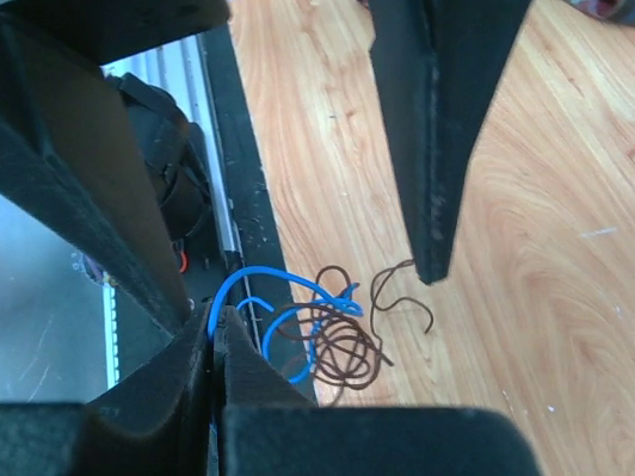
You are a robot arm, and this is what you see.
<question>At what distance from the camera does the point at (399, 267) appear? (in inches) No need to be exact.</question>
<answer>15 inches</answer>
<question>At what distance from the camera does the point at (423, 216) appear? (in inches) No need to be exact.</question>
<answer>5 inches</answer>
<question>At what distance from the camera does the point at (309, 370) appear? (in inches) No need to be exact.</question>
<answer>15 inches</answer>
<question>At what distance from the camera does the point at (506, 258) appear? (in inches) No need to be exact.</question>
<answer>15 inches</answer>
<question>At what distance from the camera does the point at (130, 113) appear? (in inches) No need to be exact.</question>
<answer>13 inches</answer>
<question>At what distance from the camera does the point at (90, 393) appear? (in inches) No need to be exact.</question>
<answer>16 inches</answer>
